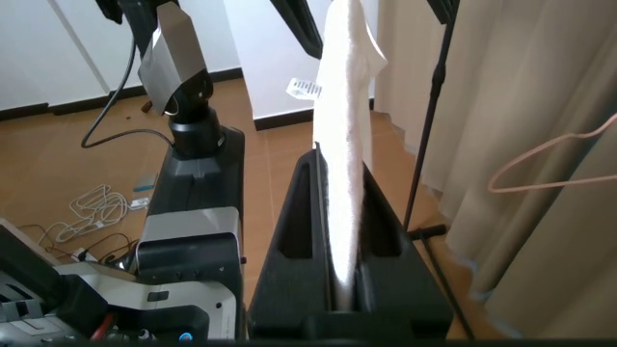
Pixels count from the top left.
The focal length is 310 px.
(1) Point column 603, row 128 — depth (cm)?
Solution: About 59 centimeters
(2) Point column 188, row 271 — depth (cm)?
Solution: About 44 centimeters
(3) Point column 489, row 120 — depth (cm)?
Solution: About 93 centimeters
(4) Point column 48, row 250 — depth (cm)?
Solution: About 154 centimeters
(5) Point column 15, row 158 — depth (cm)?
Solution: About 218 centimeters
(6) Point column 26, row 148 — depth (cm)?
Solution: About 224 centimeters
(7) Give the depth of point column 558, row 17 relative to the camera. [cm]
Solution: About 59 centimeters
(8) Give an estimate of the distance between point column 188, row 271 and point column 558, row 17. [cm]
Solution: About 80 centimeters
